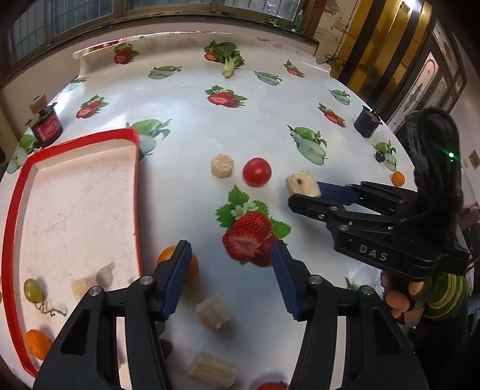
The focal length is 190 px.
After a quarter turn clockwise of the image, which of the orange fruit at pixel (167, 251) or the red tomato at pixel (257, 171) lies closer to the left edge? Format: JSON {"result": "the orange fruit"}
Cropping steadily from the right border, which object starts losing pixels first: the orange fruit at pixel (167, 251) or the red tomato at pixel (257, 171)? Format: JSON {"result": "the red tomato"}
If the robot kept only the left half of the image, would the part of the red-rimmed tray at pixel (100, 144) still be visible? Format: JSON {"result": "yes"}
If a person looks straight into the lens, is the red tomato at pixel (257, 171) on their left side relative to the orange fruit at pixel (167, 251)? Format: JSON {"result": "yes"}
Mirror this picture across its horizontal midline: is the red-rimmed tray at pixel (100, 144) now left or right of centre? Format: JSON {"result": "left"}
